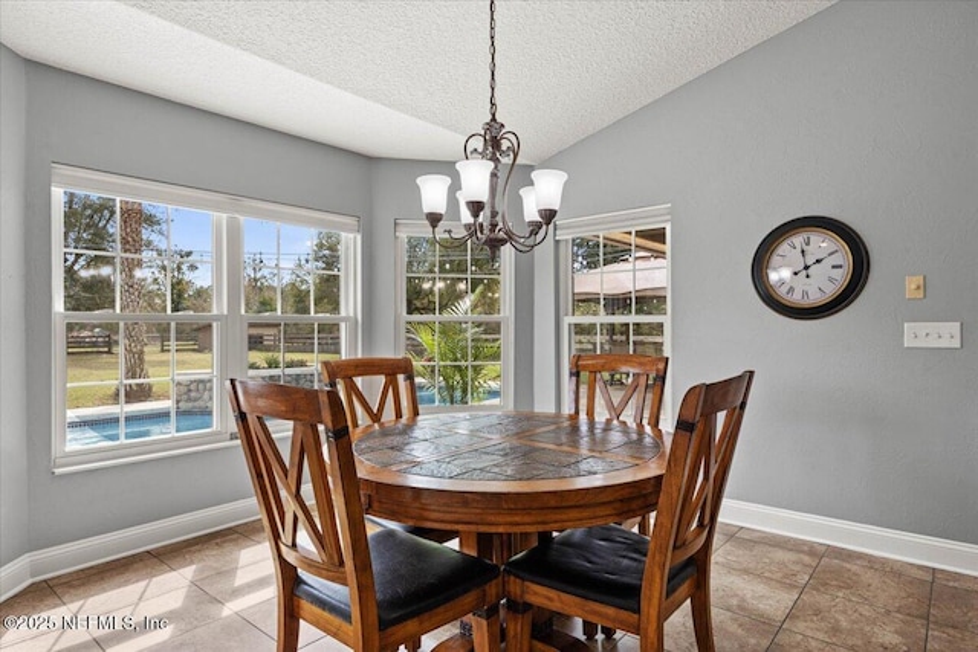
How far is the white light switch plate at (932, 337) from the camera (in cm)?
274.6
